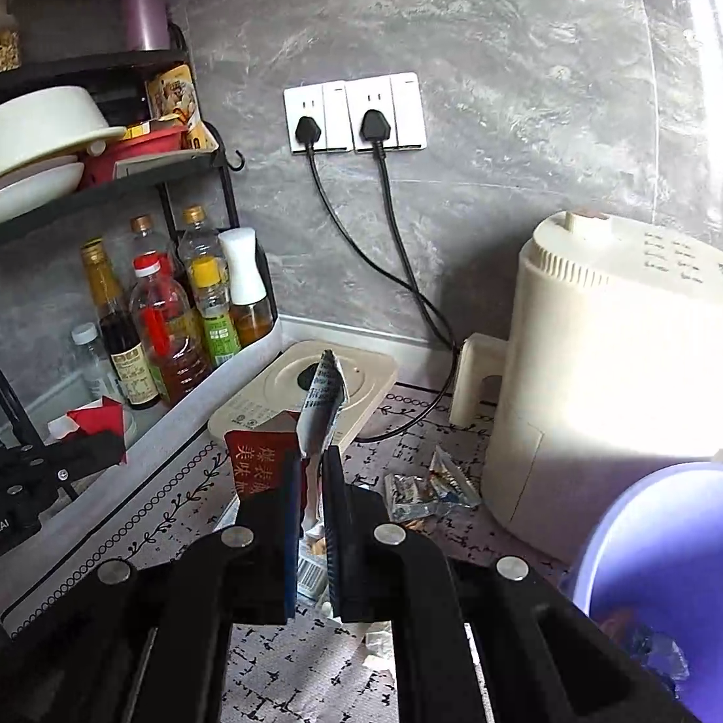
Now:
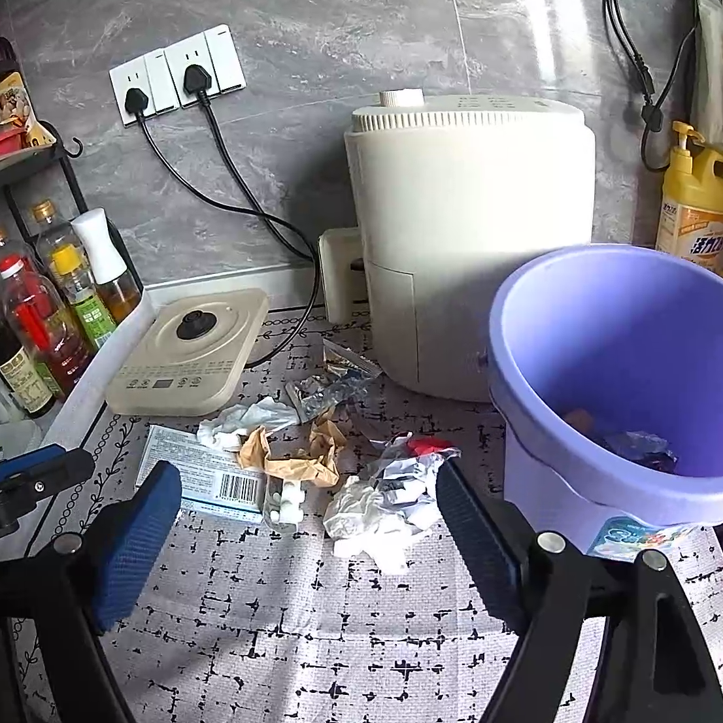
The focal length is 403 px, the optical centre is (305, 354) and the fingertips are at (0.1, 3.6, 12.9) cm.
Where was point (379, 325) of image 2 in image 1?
[493, 461]
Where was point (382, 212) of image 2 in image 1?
[533, 357]
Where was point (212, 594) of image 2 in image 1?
[241, 652]
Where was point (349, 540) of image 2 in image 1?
[381, 658]
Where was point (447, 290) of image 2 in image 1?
[569, 459]
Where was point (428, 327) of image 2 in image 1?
[538, 482]
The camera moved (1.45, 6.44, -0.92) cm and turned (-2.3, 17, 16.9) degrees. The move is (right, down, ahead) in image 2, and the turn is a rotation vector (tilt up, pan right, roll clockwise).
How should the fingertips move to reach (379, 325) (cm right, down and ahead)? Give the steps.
Match in image 1: (493, 461)
Lens distortion: large, but it mostly cancels out here
With the camera's turn undone = (493, 461) rotated by (2.3, -17, -16.9) degrees = (380, 398)
Parallax in y = 398 − 325 = 73 px
Pixels from centre = 398 − 354 = 44 px
Depth = (focal length × move down − pixels from centre × move ahead) / parallax = (403 × 6.44 − 44 × (-0.92)) / 73 = (2595.32 − (-40.48)) / 73 = 2635.8 / 73 = 36.1 cm
Right of the camera = (x − centre x) × depth / focal length = (379 − 305) × 36.1 / 403 = 6.6 cm
Down from the camera = (y − centre y) × depth / focal length = (325 − 354) × 36.1 / 403 = -2.6 cm
Offset = (right, down, depth) − fingertips = (6.6, -2.6, 36.1) − (0.1, 3.6, 12.9) = (6.5, -6.2, 23.2) cm
Would the fingertips close on that exact spot? no
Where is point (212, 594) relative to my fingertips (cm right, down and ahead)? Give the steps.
Match in image 1: (241, 652)
Lens distortion: too large to triangulate
Depth by eye ≈ 25.9 cm
Right of the camera ≈ -7.0 cm
Down from the camera ≈ 18.1 cm
Offset = (right, down, depth) − fingertips = (-7.0, 18.1, 25.9) − (0.1, 3.6, 12.9) = (-7.1, 14.5, 13.0) cm
Would the fingertips close on that exact spot? no
